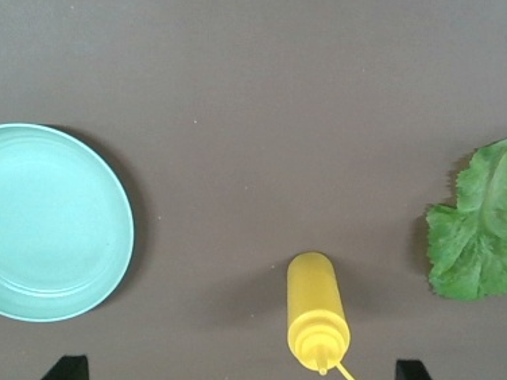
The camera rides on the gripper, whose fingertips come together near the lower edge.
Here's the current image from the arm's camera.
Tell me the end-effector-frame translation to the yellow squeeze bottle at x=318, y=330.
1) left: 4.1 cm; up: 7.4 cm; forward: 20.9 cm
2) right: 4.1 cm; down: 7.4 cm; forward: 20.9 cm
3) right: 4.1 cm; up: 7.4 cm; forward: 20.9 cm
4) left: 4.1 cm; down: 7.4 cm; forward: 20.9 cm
2) right: 4.1 cm; down: 7.4 cm; forward: 20.9 cm
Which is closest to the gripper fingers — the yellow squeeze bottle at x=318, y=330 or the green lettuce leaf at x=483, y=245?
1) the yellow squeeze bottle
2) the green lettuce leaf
1) the yellow squeeze bottle
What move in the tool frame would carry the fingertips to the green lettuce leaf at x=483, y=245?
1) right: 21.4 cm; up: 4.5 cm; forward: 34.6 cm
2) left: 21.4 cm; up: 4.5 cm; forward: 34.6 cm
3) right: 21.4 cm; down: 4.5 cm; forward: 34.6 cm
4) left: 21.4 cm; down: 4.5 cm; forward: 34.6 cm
3) right: 21.4 cm; down: 4.5 cm; forward: 34.6 cm
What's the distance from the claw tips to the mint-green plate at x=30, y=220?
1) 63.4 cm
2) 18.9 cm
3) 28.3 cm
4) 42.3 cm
4) 42.3 cm
